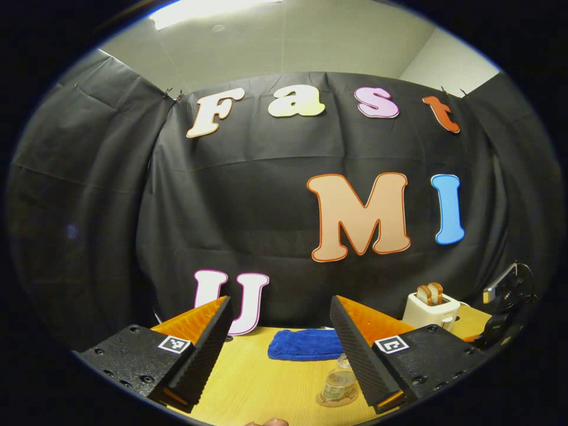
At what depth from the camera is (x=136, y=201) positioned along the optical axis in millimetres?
611

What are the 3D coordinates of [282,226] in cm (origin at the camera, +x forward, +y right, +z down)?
(60.0, -0.5, 5.0)

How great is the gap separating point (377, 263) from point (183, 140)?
972 millimetres

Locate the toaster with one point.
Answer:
(431, 307)

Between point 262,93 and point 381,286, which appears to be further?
point 262,93

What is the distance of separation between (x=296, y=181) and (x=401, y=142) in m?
0.442

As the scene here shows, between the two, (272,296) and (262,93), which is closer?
(272,296)

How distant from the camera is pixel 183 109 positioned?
800 millimetres

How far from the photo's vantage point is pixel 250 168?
25.19 inches

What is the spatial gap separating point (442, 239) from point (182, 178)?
1045 mm

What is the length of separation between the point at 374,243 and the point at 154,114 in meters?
1.235

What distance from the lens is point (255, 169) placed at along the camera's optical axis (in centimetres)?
63.5

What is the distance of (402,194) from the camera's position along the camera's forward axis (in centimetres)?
53.1

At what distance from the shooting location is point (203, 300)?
0.575m

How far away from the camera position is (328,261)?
21.97 inches

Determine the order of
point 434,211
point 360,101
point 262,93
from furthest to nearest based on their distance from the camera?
point 262,93 → point 360,101 → point 434,211

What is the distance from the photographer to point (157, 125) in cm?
73.0

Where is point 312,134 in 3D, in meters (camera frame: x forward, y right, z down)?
(0.625, 0.104, -0.325)

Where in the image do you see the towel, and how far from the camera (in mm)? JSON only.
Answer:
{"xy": [305, 344], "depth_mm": 434}
